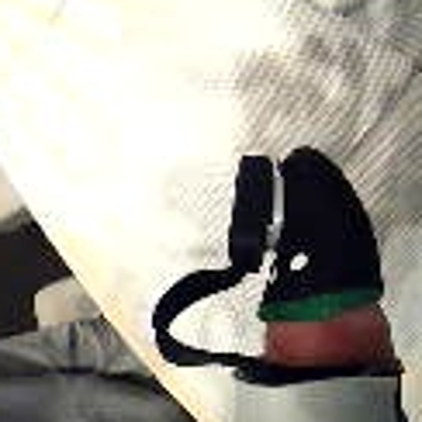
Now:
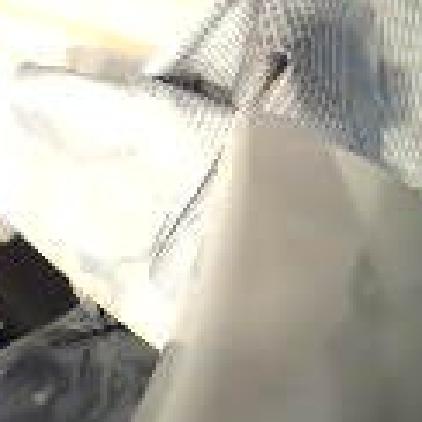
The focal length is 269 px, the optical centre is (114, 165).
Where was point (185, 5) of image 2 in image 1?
out of view
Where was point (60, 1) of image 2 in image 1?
out of view
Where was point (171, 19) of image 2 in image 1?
out of view
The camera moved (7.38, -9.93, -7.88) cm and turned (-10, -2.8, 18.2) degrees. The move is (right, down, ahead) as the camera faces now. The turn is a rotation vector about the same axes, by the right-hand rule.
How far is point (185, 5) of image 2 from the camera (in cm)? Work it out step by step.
In image 1: out of view, so can't triangulate
Depth by eye ≈ 20.2 cm
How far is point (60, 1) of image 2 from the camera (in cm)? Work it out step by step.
In image 1: out of view, so can't triangulate
Depth by eye ≈ 27.6 cm
